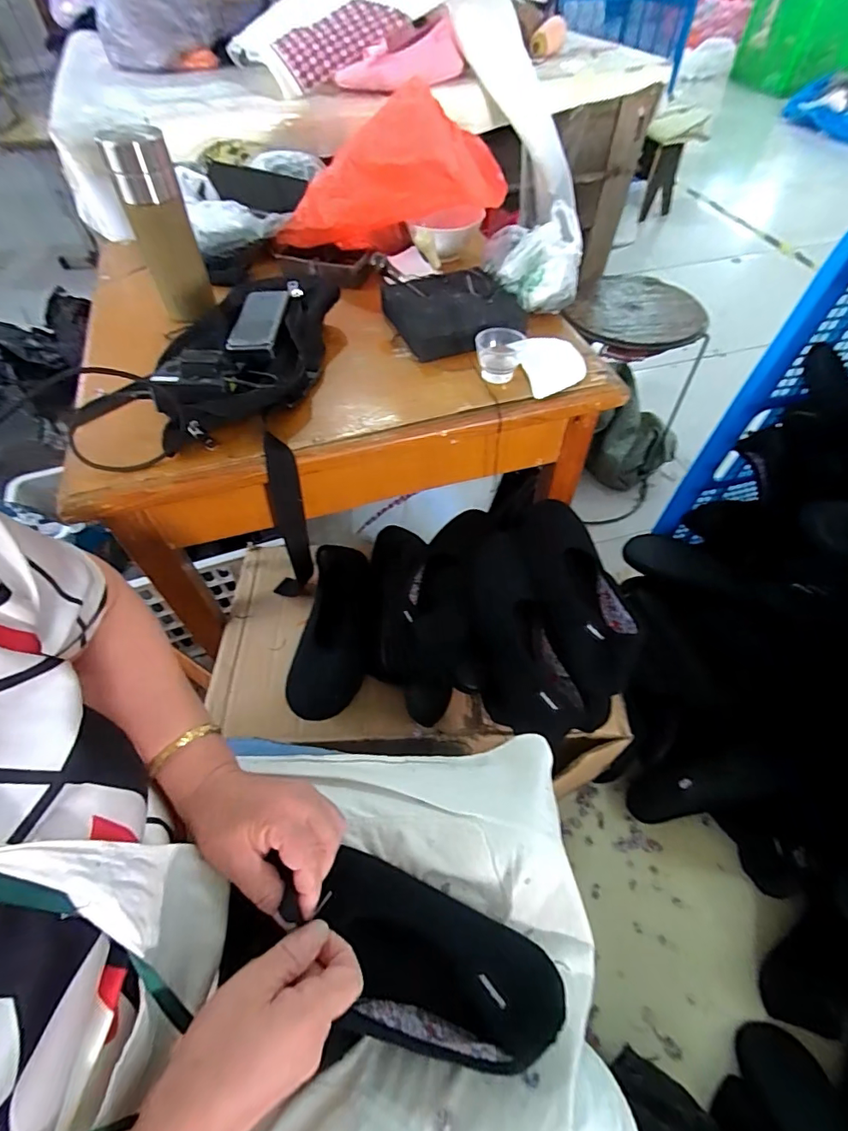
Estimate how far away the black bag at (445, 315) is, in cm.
64.0
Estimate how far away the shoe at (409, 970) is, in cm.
36.0
